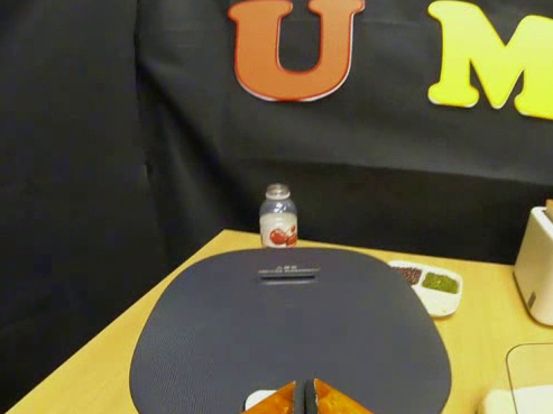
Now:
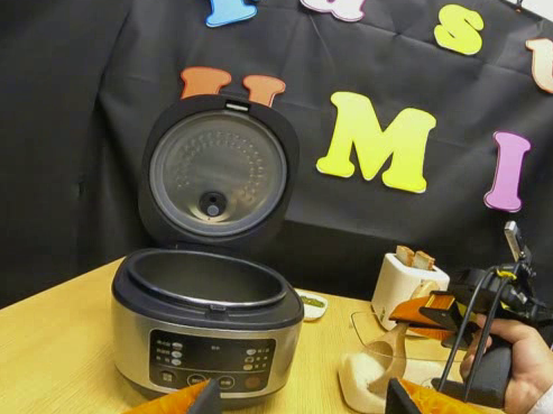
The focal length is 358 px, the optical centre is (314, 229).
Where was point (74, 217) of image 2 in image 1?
[149, 199]
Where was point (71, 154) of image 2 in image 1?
[124, 133]
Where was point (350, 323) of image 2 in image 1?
[492, 313]
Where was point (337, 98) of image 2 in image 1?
[436, 9]
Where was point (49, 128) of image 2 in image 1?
[87, 112]
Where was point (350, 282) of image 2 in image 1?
[488, 240]
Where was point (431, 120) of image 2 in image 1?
out of view
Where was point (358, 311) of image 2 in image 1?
[500, 289]
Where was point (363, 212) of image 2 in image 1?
[497, 150]
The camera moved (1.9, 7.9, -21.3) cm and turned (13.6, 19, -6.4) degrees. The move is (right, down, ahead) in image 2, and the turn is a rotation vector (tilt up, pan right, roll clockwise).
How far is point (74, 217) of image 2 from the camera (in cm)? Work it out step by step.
In image 1: (149, 199)
Lens distortion: too large to triangulate
Estimated depth ≈ 92.5 cm
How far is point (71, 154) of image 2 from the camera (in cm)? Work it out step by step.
In image 1: (124, 133)
Lens distortion: too large to triangulate
Estimated depth ≈ 85.2 cm
